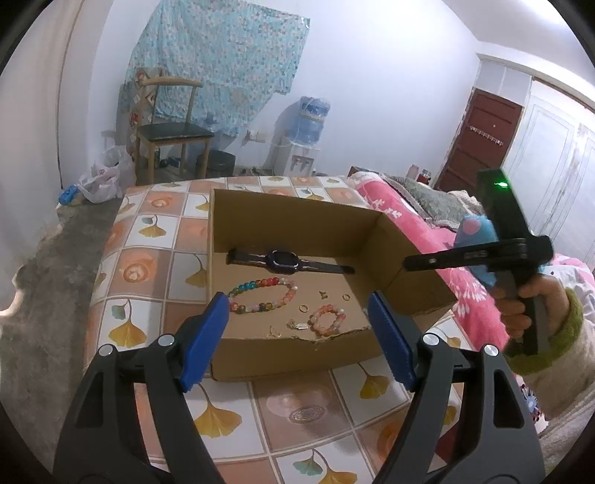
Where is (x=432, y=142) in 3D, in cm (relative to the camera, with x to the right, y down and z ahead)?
(176.9, -125.5, 247.2)

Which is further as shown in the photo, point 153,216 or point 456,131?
point 456,131

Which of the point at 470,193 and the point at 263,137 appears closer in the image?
the point at 263,137

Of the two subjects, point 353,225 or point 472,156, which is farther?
point 472,156

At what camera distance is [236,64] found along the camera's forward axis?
1.382 m

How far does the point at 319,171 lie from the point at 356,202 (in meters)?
1.707

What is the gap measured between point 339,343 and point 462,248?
0.475ft

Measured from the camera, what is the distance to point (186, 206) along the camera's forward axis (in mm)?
444

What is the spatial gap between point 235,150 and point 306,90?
834 mm

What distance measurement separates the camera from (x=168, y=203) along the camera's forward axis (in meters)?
0.431

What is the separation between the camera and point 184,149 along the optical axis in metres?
1.421

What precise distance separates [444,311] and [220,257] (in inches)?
13.32

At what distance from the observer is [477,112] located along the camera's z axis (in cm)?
207.6

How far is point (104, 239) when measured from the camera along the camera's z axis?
2.693 feet

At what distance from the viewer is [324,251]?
42.1cm

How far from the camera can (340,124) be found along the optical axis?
200.2cm

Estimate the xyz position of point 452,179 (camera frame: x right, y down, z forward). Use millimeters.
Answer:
(2183, -822, 2648)
